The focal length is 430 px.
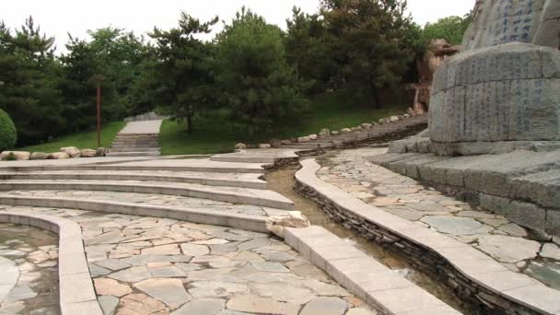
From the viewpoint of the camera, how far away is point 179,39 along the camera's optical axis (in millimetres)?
19531

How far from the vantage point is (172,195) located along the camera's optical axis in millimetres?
8430

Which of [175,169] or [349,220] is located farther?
[175,169]

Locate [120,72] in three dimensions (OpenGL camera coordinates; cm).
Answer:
(-1456, 776, -3919)

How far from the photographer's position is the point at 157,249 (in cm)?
477

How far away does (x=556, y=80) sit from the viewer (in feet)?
21.4

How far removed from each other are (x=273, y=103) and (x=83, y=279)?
14001mm

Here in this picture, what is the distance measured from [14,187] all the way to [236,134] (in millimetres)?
11204

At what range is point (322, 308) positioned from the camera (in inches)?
126

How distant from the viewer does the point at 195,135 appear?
2136 cm

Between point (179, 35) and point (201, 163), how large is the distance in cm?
977

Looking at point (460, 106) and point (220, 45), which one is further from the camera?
point (220, 45)

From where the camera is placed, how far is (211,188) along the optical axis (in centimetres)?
851

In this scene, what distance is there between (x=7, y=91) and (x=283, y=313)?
23.3 meters

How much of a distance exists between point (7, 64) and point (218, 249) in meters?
21.9

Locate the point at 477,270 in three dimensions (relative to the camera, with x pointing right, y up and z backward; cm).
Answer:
(159, -91, -346)

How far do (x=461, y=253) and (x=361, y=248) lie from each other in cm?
136

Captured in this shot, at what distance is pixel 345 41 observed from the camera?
20891mm

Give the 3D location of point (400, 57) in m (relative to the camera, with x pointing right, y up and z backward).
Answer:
(5.84, 4.86, -20.91)

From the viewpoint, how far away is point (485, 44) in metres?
8.84

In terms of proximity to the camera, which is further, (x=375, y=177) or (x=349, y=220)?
(x=375, y=177)

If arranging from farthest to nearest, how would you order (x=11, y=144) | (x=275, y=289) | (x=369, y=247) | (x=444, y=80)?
1. (x=11, y=144)
2. (x=444, y=80)
3. (x=369, y=247)
4. (x=275, y=289)

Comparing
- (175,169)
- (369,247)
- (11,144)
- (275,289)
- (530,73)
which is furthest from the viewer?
(11,144)
